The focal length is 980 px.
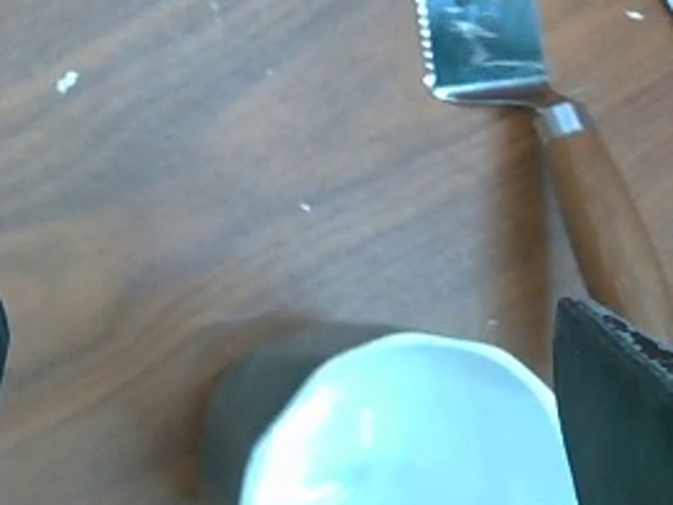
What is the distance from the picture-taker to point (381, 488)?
1.008 feet

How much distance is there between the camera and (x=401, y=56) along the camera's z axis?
34.0 centimetres

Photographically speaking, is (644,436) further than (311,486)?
No

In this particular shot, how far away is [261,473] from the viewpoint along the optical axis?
209 millimetres

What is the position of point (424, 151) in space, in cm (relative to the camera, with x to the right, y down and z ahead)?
(3.1, -3.6, 34.3)

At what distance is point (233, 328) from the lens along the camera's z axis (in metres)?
0.323

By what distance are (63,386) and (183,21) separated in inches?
4.86

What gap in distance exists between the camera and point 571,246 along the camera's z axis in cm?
32.4

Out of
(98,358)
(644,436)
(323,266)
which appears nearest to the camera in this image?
(644,436)

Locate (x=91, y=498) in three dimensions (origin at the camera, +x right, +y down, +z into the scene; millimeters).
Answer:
(-76, 76, 309)

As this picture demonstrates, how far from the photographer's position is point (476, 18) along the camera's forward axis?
34.8 centimetres

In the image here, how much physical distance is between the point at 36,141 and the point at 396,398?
5.40 inches

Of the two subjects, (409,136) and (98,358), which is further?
(409,136)

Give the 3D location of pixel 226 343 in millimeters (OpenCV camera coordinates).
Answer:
(-36, 29, 322)

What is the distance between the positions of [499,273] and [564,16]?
0.100 meters

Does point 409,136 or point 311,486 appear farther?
point 409,136

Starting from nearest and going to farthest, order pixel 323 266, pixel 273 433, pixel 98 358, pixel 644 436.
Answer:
pixel 644 436, pixel 273 433, pixel 98 358, pixel 323 266

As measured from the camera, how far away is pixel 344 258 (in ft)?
1.095

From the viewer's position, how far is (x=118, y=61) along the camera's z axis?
313 millimetres

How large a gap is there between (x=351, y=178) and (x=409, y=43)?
0.053 metres

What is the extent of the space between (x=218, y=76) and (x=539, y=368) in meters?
0.153

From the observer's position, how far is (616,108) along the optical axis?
36.5 cm

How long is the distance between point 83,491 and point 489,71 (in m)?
0.196
